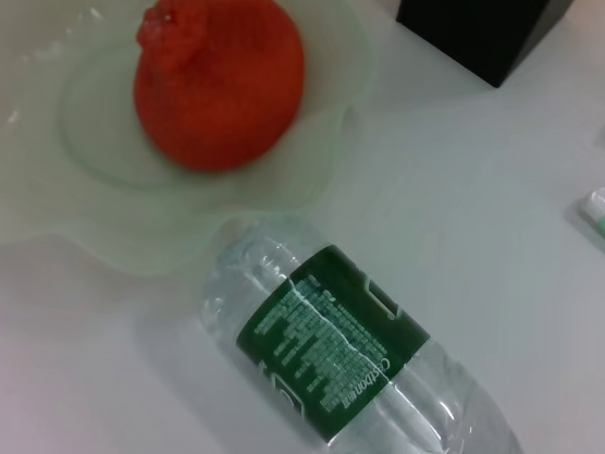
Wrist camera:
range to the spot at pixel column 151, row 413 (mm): 289
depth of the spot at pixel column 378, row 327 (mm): 257
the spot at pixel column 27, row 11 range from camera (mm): 345
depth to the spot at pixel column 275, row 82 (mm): 306
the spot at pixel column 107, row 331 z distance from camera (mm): 302
